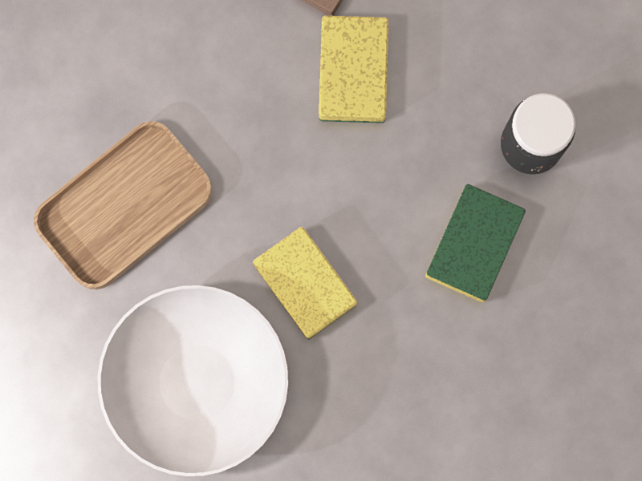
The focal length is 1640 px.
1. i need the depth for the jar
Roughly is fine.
It's about 5 ft away.
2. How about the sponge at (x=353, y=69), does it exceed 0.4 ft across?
no
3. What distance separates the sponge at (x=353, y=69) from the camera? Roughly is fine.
Somewhere near 5 ft.
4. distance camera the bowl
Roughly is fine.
Close to 5 ft.
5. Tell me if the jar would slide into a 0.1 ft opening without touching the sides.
no
